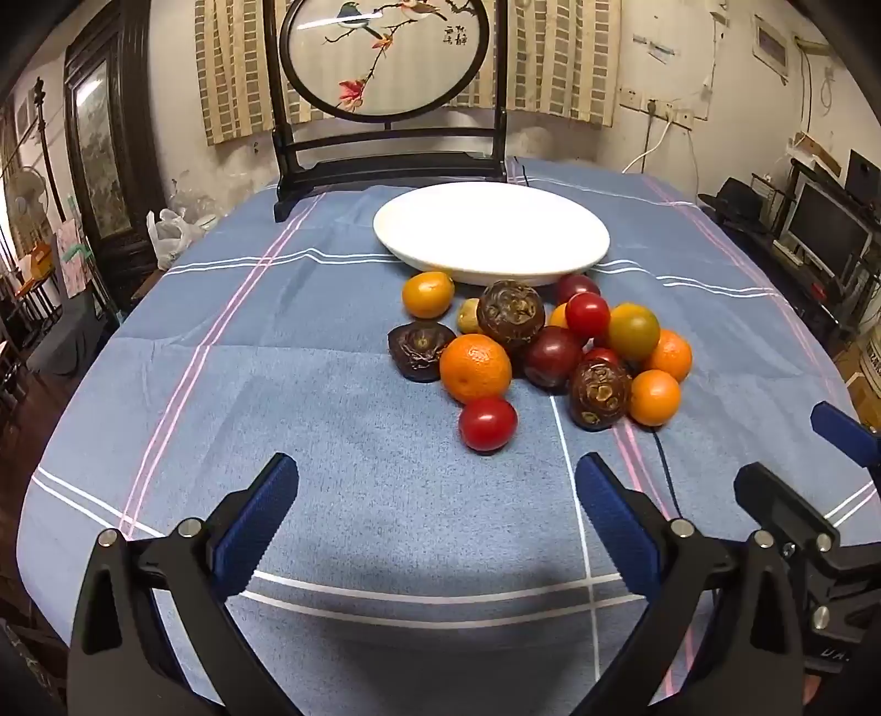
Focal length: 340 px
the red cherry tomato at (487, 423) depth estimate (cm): 17.5
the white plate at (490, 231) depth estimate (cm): 37.1
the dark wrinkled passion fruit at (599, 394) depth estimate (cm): 18.5
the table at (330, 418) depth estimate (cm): 20.5
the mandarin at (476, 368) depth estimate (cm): 18.9
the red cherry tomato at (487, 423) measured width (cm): 3.3
